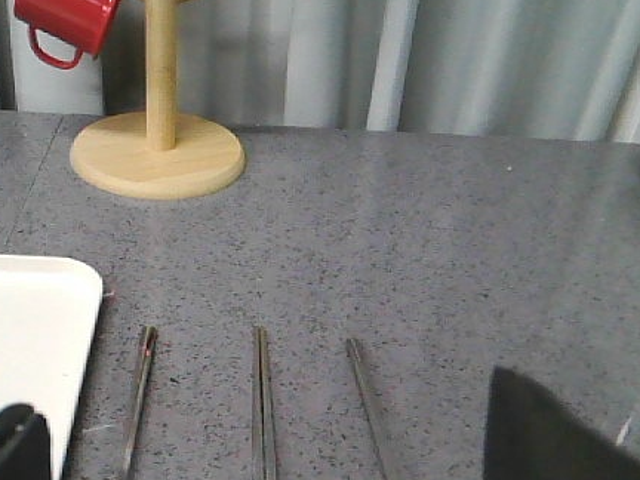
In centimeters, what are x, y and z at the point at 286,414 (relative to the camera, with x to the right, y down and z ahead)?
(-1.8, 9.5, 39.7)

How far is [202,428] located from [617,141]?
0.580 m

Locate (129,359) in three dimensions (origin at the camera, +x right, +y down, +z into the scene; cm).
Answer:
(-11.1, 7.0, 41.7)

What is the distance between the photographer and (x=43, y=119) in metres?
0.667

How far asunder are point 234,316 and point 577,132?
1.547 ft

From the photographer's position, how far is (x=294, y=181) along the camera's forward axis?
2.055ft

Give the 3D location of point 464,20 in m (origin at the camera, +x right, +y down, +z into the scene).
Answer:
(0.134, -0.206, 0.703)

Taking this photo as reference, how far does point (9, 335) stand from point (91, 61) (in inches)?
13.83

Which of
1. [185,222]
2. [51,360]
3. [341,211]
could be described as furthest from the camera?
[341,211]

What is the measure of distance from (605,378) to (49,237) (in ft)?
1.238

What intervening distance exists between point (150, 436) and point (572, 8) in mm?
560

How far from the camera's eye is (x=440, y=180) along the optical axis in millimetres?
659

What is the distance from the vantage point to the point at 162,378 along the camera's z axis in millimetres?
407

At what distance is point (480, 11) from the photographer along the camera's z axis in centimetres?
69.4

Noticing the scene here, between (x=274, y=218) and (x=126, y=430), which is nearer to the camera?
(x=126, y=430)

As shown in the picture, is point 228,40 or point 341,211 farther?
point 228,40

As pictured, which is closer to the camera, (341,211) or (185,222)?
(185,222)

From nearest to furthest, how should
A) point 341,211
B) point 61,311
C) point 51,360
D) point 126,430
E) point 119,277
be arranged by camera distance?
point 126,430 < point 51,360 < point 61,311 < point 119,277 < point 341,211

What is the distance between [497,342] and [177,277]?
0.213 meters

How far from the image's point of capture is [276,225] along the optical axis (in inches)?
22.06

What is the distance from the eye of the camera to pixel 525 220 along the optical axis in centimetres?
61.7

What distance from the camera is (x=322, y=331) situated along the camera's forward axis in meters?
0.461

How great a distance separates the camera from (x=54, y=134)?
2.111 feet
